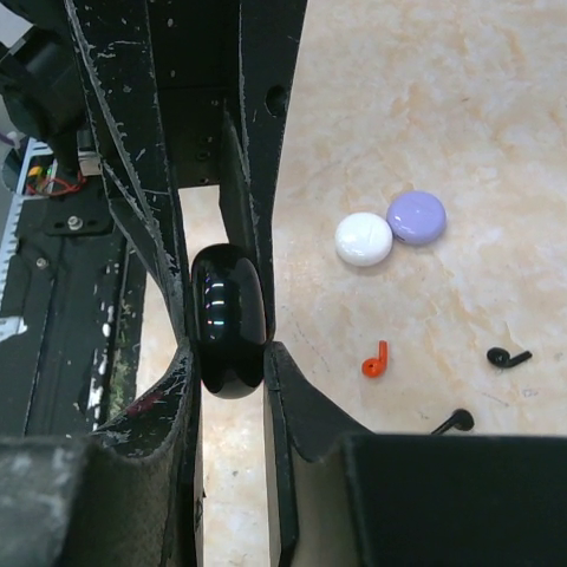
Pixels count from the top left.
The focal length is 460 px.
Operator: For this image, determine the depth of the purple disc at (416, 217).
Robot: about 39.2 centimeters
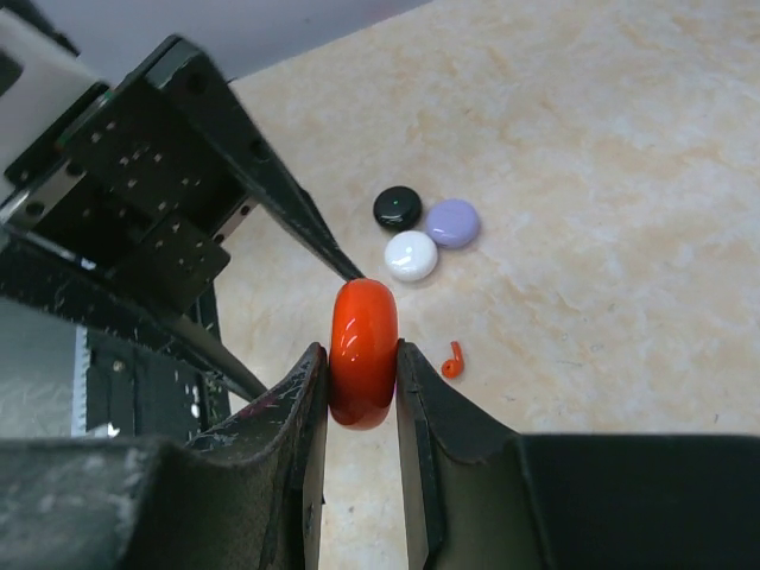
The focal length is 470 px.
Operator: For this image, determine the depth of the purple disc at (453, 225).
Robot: about 42.4 centimeters
